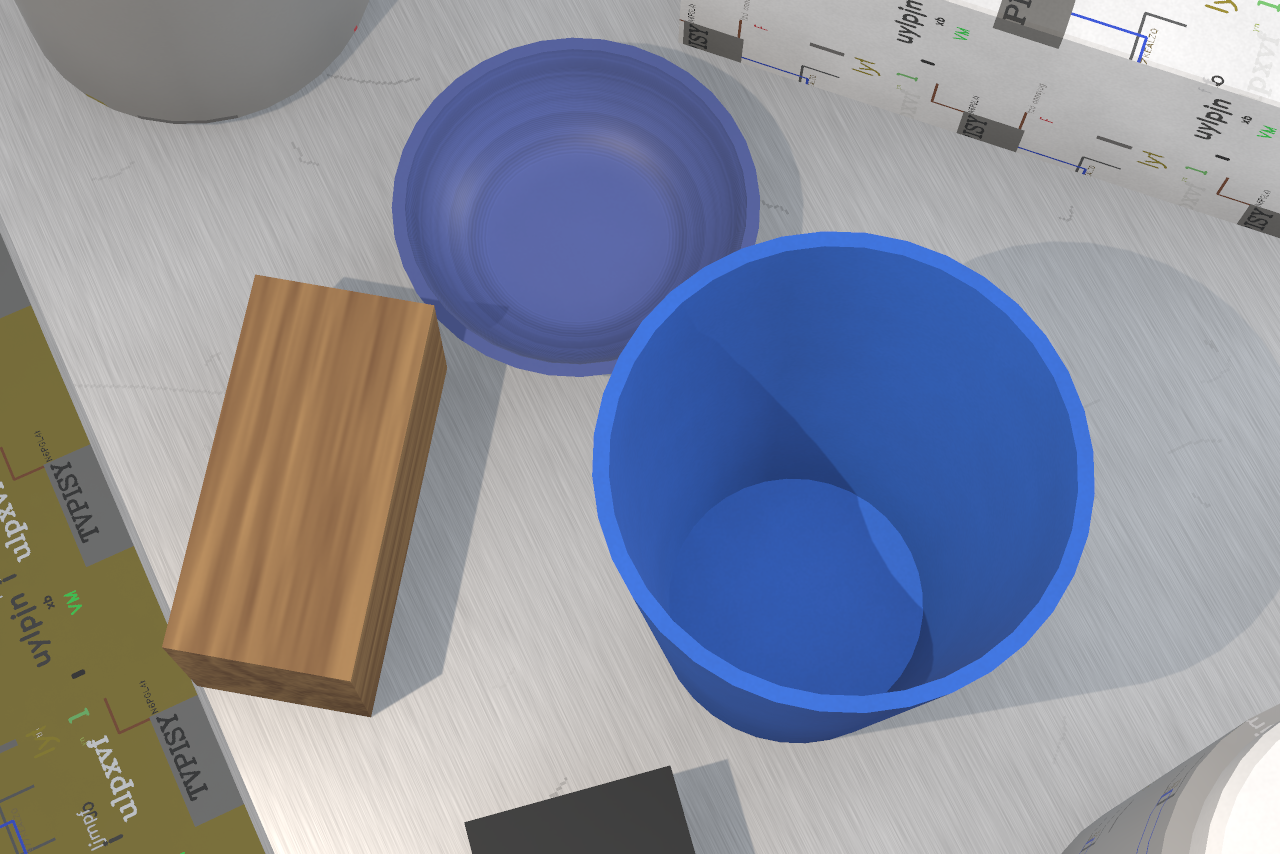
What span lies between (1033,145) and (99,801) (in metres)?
0.93

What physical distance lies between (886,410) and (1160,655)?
92 mm

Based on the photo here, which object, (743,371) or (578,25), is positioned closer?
(743,371)

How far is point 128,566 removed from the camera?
4.442ft

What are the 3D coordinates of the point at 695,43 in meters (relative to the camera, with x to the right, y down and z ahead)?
(0.014, -0.094, 0.541)

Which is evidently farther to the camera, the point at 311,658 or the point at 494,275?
the point at 494,275

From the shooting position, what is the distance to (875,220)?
53.1 centimetres

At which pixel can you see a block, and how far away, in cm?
[309,497], 46.5 cm

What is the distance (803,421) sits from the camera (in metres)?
0.48

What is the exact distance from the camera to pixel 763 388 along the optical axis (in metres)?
0.46

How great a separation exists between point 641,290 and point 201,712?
34.36 inches

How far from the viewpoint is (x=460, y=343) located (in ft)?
1.71

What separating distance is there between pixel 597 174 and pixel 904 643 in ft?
0.44

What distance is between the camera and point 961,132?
0.54m

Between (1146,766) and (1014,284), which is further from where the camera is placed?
(1014,284)

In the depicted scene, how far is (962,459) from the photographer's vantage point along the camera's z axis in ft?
1.49

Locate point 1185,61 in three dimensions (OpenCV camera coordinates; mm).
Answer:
(118, -79, 478)

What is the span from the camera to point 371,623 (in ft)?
1.54
